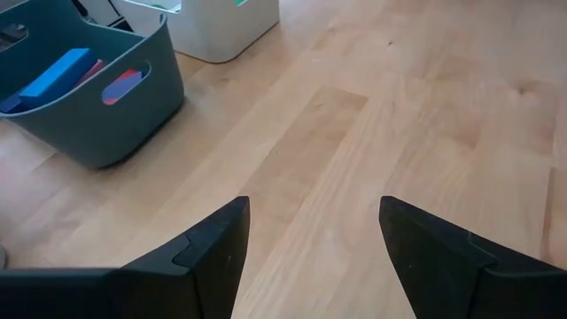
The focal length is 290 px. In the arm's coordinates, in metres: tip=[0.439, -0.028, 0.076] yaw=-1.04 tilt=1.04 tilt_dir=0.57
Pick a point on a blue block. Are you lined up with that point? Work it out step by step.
Blue block: pixel (56, 81)
Where the gripper would land if lowered vertically: (312, 281)
Offset right in the picture ≈ -0.224 m
Offset up in the picture ≈ 0.169 m
Picture right, in the arm's axes = (cos(yaw), sin(yaw)) = (cos(-1.04), sin(-1.04)) = (0.506, -0.862)
Picture up, in the arm's axes = (-sin(yaw), cos(yaw)) = (0.862, 0.506)
Move = offset right × picture right + offset up × picture up = -0.224 × (0.506, -0.862) + 0.169 × (0.862, 0.506) = (0.032, 0.279) m
Target = tip + move = (0.439, -0.028) + (0.032, 0.279) = (0.471, 0.251) m
Length of the move = √(0.032² + 0.279²) = 0.281 m
Lined up (within 0.02 m)? 0.281 ≥ 0.02, so no
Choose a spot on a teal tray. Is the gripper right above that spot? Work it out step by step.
Teal tray: pixel (97, 132)
Where the gripper would land if lowered vertically: (312, 281)
Offset right in the picture ≈ -0.156 m
Offset up in the picture ≈ 0.101 m
Picture right, in the arm's axes = (cos(yaw), sin(yaw)) = (cos(-1.04), sin(-1.04)) = (0.506, -0.862)
Picture up, in the arm's axes = (-sin(yaw), cos(yaw)) = (0.862, 0.506)
Move = offset right × picture right + offset up × picture up = -0.156 × (0.506, -0.862) + 0.101 × (0.862, 0.506) = (0.008, 0.186) m
Target = tip + move = (0.439, -0.028) + (0.008, 0.186) = (0.447, 0.158) m
Length of the move = √(0.008² + 0.186²) = 0.186 m
Lined up (within 0.02 m)? 0.186 ≥ 0.02, so no
